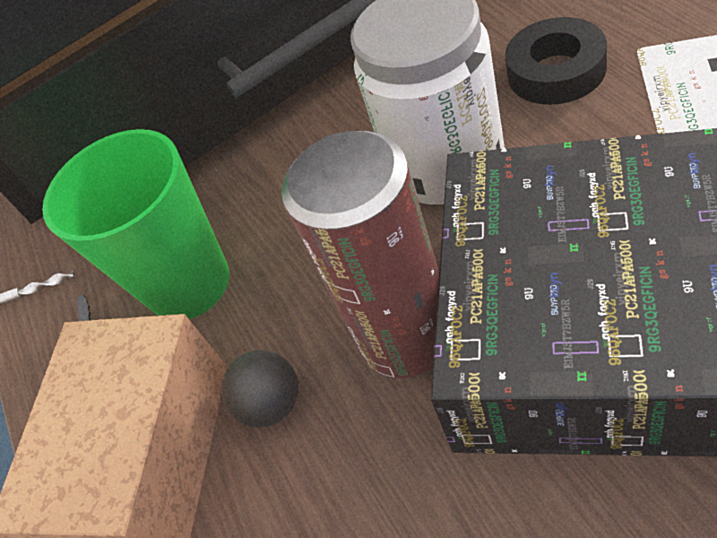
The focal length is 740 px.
- When you look at this photo, can you tell me which of the two, the can at <368, 246> or the ball at <260, 388>, is positioned farther away from the camera that took it?
- the ball
- How far is point <501, 280> from where the picture was taken?
- 0.336 m
- how far away is point <539, 526> from the camera in this shot
- 0.327 m
- camera to point <185, 475> distance pls
- 0.366 m
- Distance of point <693, 195> from the lens?
- 0.336 m
- Measure the can at <368, 246> to the ball at <260, 388>, straight line.
- 0.110 m
- I'd like the distance from the camera to point <41, 521>.
- 0.327 m
- At what distance from the camera does point <168, 472> appear?
- 0.351 m
